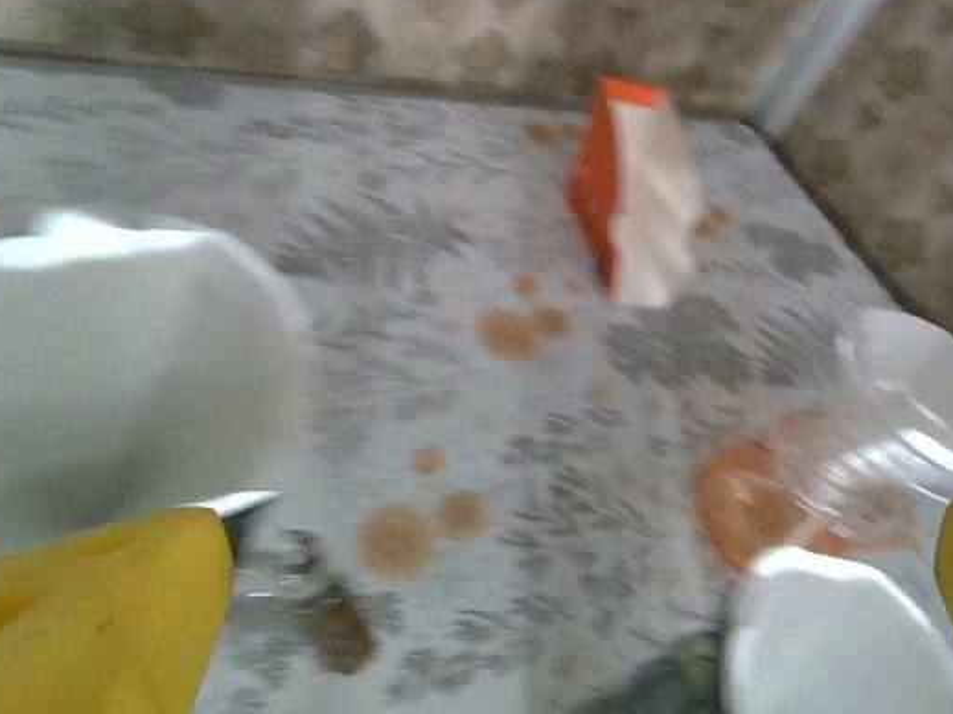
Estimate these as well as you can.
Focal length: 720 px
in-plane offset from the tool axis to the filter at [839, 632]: right: 3.9 inches, down: 6.6 inches
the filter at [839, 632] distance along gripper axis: 4.5 inches
